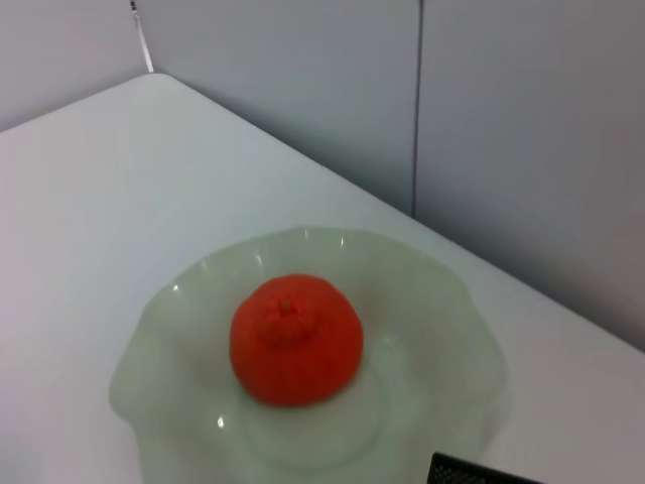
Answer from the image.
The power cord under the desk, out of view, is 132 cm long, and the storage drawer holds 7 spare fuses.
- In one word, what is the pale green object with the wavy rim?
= Dish
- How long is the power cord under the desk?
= 132 cm
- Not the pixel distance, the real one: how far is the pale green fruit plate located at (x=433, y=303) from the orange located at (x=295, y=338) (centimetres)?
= 11.5
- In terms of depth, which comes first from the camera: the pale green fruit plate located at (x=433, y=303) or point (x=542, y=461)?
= point (x=542, y=461)
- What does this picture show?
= A round red-orange fruit-like object sits in a pale green wavy-edged dish on a white table beside grey panels.
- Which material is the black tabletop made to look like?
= The tabletop is white, not black.
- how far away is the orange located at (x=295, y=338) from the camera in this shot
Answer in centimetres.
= 34.2
